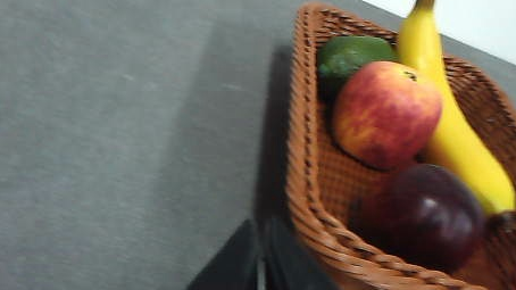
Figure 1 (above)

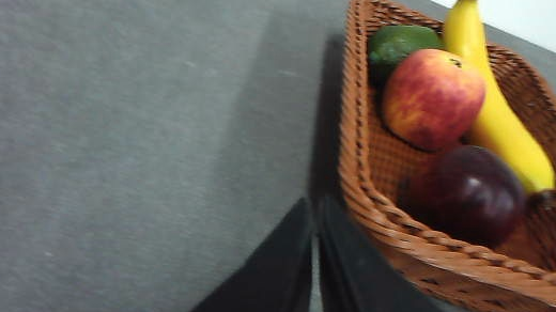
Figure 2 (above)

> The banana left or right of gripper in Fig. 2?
right
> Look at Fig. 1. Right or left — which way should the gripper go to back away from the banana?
left
